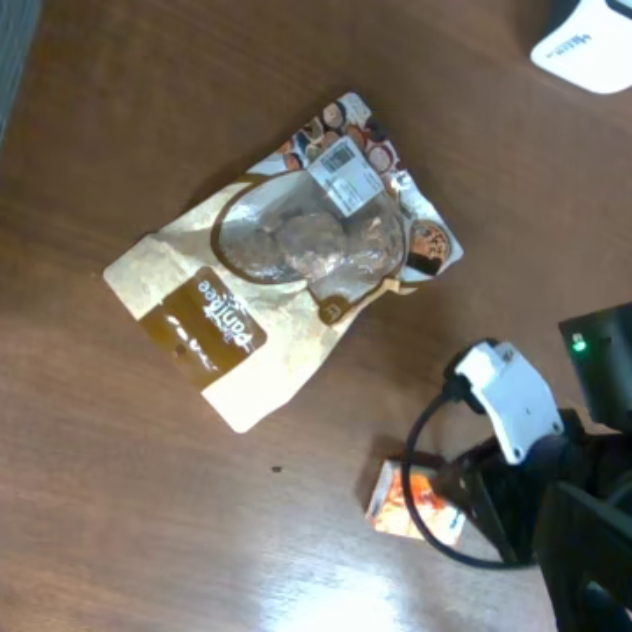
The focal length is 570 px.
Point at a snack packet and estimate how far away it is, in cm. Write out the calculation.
Position in the image: (246, 287)
Edge pixels: (169, 353), (409, 178)
Apparent span = √((409 - 169)² + (353 - 178)²) = 297 px
Physical span ≈ 22.2 cm
Distance from the camera = focal length · physical span / apparent span = 570 · 22.2 / 297 = 42.6 cm
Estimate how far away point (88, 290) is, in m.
0.41
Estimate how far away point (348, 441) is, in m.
0.46
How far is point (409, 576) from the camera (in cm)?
48.5
